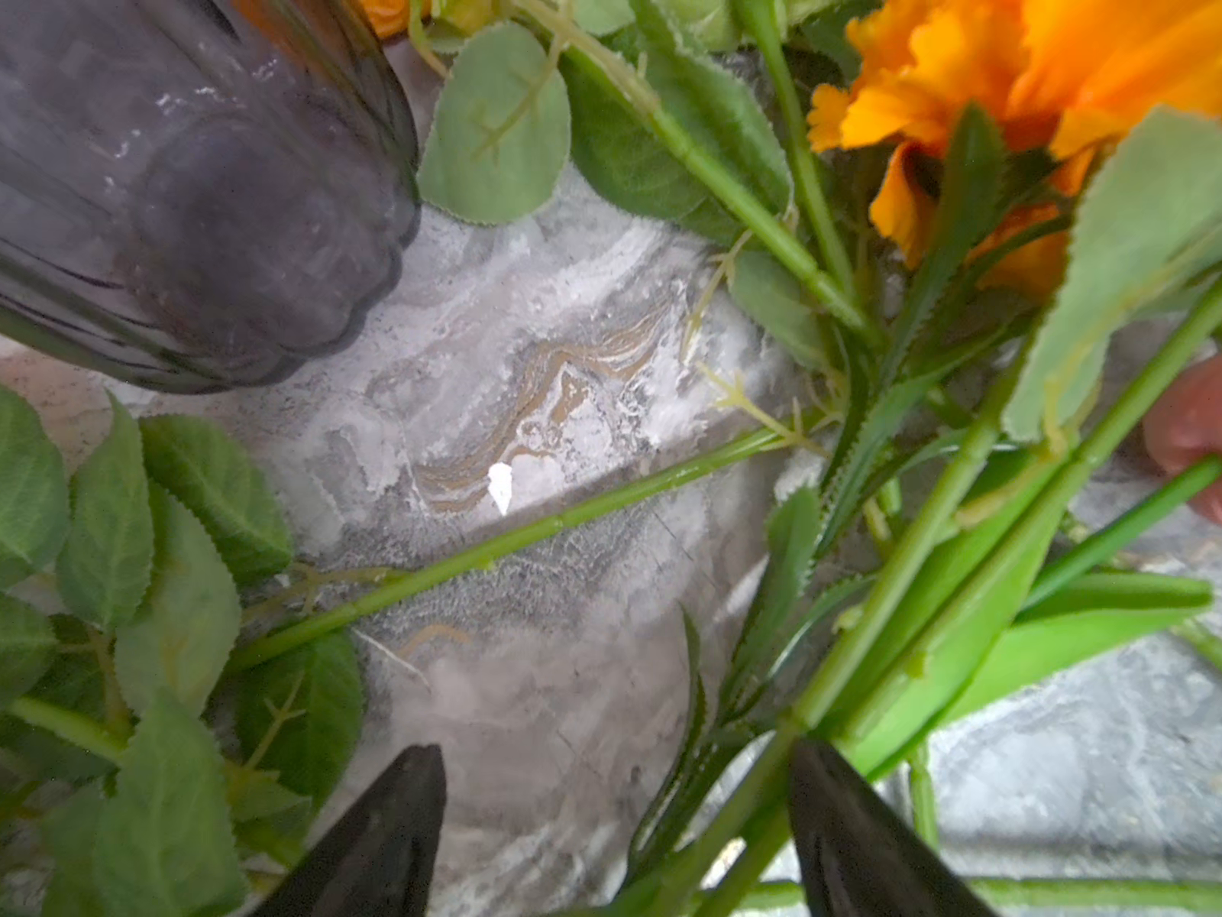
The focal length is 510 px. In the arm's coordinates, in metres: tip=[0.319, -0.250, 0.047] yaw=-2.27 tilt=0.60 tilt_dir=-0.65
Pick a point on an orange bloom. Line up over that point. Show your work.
Orange bloom: pixel (1068, 68)
Going straight down, the gripper lands at: (620, 702)
Gap right in the image: about 0.068 m
Gap up in the image: about 0.102 m
Image right, in the arm's axes = (cos(yaw), sin(yaw)) = (cos(-2.27), sin(-2.27)) = (-0.644, -0.765)
Image up, in the arm's axes = (-sin(yaw), cos(yaw)) = (0.765, -0.644)
Move = gap right * image right + gap up * image up = 0.068 * (-0.644, -0.765) + 0.102 * (0.765, -0.644) = (0.034, -0.118) m
New position = tip + move = (0.319, -0.250) + (0.034, -0.118) = (0.353, -0.368) m
Length of the move = sqrt(0.034^2 + (-0.118)^2) = 0.123 m
Lined up before the move (within 0.02 m)? 0.123 >= 0.02, so no
